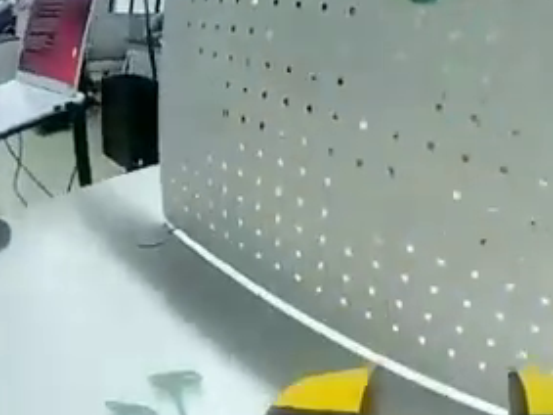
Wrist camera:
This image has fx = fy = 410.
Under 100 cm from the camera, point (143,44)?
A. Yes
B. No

B.

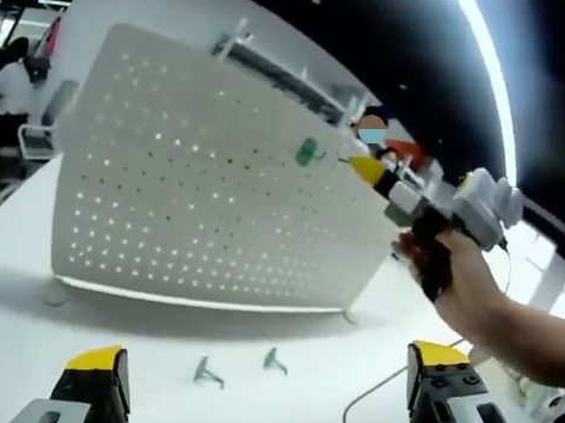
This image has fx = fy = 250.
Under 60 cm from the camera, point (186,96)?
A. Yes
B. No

A.

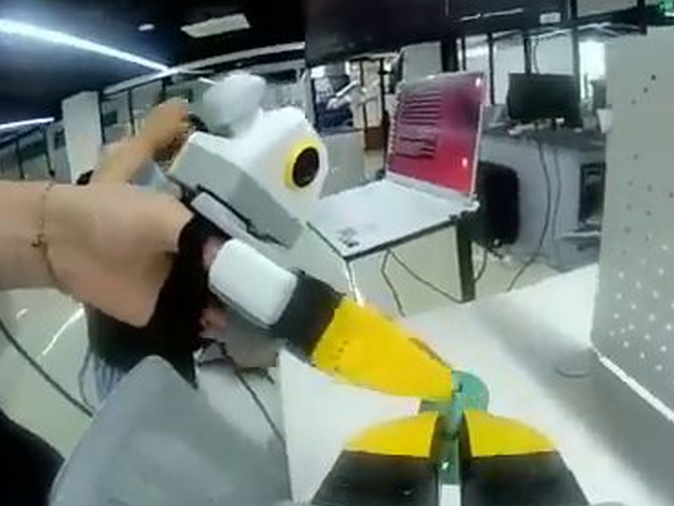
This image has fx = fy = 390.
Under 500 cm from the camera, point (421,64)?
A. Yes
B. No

A.

